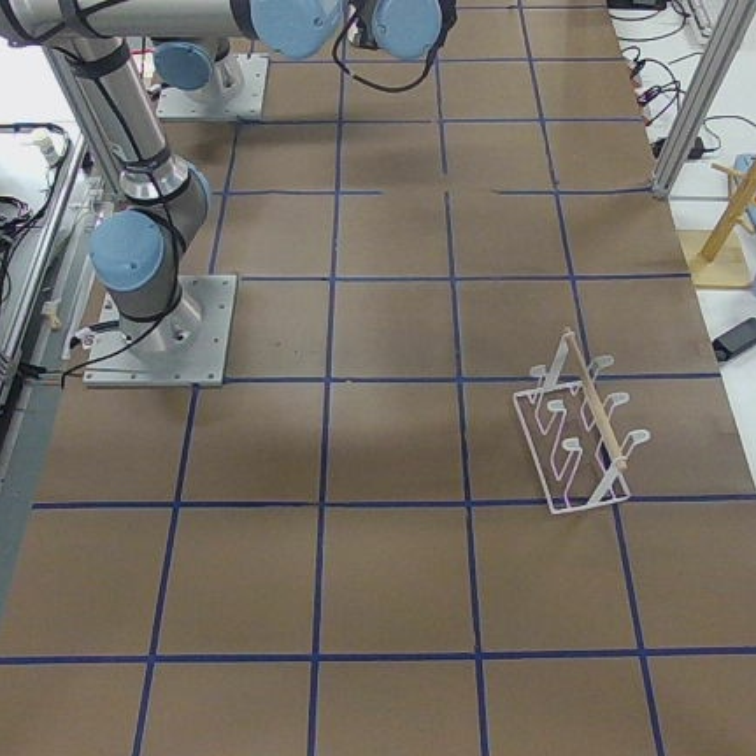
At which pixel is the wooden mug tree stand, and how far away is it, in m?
(725, 255), 1.402 m
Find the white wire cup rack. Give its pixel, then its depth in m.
(569, 421), 1.136 m
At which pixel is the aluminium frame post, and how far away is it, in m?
(723, 46), 1.123 m
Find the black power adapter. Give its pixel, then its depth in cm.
(749, 332), 130.0 cm
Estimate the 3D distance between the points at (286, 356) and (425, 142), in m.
0.66
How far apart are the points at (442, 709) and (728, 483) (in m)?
0.59
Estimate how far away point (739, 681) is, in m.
0.92
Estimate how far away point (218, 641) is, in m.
0.96
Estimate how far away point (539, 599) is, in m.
0.98
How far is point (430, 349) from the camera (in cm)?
121.7
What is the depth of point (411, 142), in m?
1.50
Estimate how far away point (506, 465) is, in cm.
109.5
